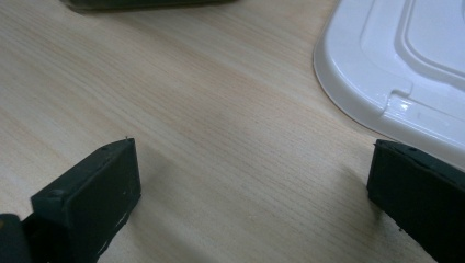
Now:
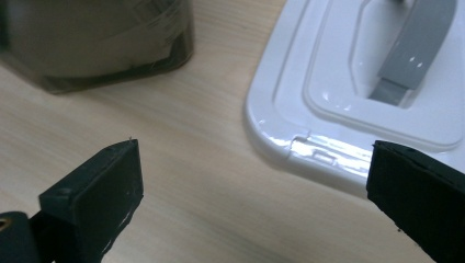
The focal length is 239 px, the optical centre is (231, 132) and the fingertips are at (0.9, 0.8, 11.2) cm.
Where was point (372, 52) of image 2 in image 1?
out of view
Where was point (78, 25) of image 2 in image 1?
out of view
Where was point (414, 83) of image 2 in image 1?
out of view
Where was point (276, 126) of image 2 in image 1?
[368, 74]
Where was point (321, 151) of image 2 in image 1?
[428, 112]
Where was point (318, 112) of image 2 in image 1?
[421, 64]
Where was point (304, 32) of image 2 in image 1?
out of view
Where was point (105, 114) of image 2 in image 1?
[139, 41]
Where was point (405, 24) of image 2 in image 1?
out of view
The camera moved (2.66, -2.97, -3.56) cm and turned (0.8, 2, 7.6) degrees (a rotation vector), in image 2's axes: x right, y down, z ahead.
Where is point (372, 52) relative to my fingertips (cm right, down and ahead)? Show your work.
Same point in image 1: out of view, so can't triangulate
Depth by eye ≈ 18.0 cm
Right of the camera = (x − centre x) × depth / focal length = (372 − 231) × 18.0 / 239 = 10.6 cm
Down from the camera = (y − centre y) × depth / focal length = (52 − 132) × 18.0 / 239 = -6.0 cm
From the fingertips = (right, down, depth) − fingertips = (10.6, -6.0, 18.0) − (0.9, 0.8, 11.2) = (9.7, -6.8, 6.8) cm
Between the fingers? no
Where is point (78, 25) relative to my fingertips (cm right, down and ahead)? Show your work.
Same point in image 1: out of view, so can't triangulate
Depth by eye ≈ 13.2 cm
Right of the camera ≈ -8.6 cm
Down from the camera ≈ -6.0 cm
From the fingertips = (right, down, depth) − fingertips = (-8.6, -6.0, 13.2) − (0.9, 0.8, 11.2) = (-9.5, -6.8, 2.0) cm
Between the fingers? no
